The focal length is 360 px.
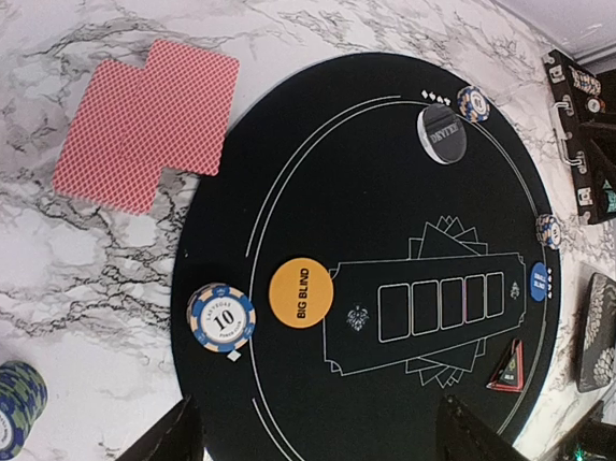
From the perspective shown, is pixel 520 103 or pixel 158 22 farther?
pixel 520 103

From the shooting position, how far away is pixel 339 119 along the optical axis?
0.281 m

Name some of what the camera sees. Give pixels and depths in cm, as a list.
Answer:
- black triangle marker (507, 366): 34.4 cm
- blue button (540, 282): 38.8 cm
- orange Big Blind button (301, 292): 25.0 cm

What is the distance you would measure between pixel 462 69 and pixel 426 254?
23.0 cm

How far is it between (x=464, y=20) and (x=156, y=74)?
391 mm

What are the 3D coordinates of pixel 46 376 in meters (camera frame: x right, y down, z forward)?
(-0.165, 0.092, 0.175)

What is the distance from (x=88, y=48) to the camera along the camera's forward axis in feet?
0.663

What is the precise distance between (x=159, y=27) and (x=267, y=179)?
0.471 ft

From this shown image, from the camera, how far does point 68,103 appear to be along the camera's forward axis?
7.69 inches

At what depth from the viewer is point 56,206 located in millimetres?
190

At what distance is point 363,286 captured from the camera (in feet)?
0.906

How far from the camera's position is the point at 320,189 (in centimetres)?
26.7

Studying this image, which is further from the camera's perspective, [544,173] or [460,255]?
[544,173]

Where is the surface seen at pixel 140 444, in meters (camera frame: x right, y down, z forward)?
(-0.038, 0.048, 0.066)

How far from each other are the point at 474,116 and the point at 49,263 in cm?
39.9

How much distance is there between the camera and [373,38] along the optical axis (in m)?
0.311

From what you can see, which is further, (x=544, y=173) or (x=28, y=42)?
(x=544, y=173)

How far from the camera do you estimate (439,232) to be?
317mm
